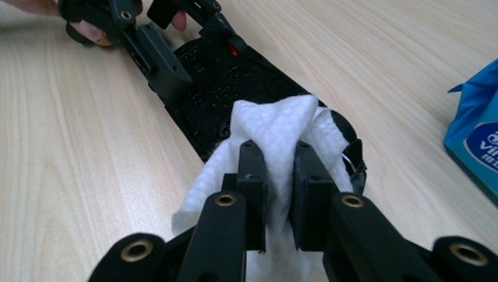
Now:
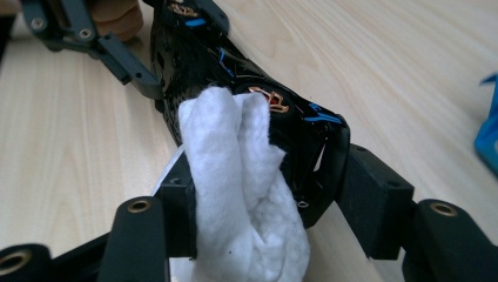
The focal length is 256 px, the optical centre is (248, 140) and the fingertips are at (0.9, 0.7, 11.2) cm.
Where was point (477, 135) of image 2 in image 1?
[445, 136]
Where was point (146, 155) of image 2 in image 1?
[143, 164]
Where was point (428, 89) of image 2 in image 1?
[402, 96]
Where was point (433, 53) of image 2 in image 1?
[402, 64]
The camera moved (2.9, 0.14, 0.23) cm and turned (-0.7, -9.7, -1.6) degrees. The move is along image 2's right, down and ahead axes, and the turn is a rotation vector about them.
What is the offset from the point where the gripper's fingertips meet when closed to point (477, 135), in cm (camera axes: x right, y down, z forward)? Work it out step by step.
Same point in image 1: (445, 136)
Lens distortion: small
Corrected for the turn = (445, 136) rotated by (0.7, 9.7, 1.6) degrees = (525, 139)
Disparity in x = 525 - 477 = 48 px
Pixels from centre = 525 - 248 = 277 px
Depth = (focal length × move right - pixels from centre × move ahead) / disparity = (256 × 2.9 - 277 × 0.23) / 48 = (742.4 - 63.71) / 48 = 678.69 / 48 = 14.1 cm
Right of the camera = (x - centre x) × depth / focal length = (477 - 248) × 14.1 / 256 = 12.6 cm
Down from the camera = (y - centre y) × depth / focal length = (135 - 140) × 14.1 / 256 = -0.3 cm
Offset = (right, down, depth) - fingertips = (12.6, -0.3, 14.1) - (0.9, 0.7, 11.2) = (11.7, -1.0, 2.9) cm
Between the fingers? no
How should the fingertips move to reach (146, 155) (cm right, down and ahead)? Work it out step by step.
Same point in image 1: (143, 164)
Lens distortion: small
Corrected for the turn = (143, 164) rotated by (0.7, 9.7, 1.6) degrees = (190, 157)
Disparity in x = 190 - 146 = 44 px
Pixels from centre = 190 - 248 = -58 px
Depth = (focal length × move right - pixels from centre × move ahead) / disparity = (256 × 2.9 - (-58) × 0.23) / 44 = (742.4 - (-13.34)) / 44 = 755.74 / 44 = 17.2 cm
Right of the camera = (x - centre x) × depth / focal length = (146 - 248) × 17.2 / 256 = -6.9 cm
Down from the camera = (y - centre y) × depth / focal length = (155 - 140) × 17.2 / 256 = 1.0 cm
Offset = (right, down, depth) - fingertips = (-6.9, 1.0, 17.2) - (0.9, 0.7, 11.2) = (-7.8, 0.3, 6.0) cm
Between the fingers? no
